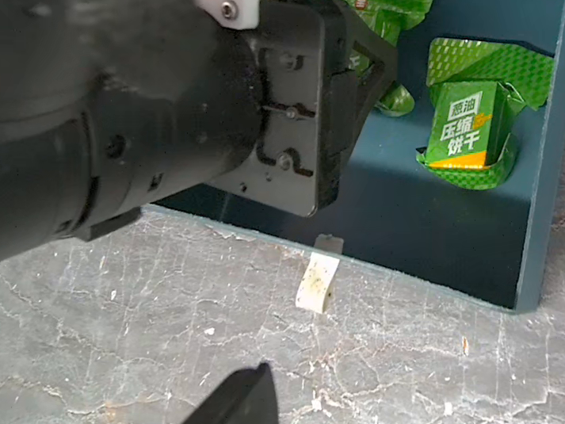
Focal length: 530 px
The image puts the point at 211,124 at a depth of 7.1 inches.
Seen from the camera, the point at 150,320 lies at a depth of 13.5 inches.
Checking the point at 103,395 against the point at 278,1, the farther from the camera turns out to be the point at 103,395.
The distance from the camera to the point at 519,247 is 9.2 inches.
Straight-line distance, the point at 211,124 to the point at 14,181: 2.1 inches.
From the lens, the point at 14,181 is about 5.7 inches away.
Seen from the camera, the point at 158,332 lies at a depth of 13.4 inches.
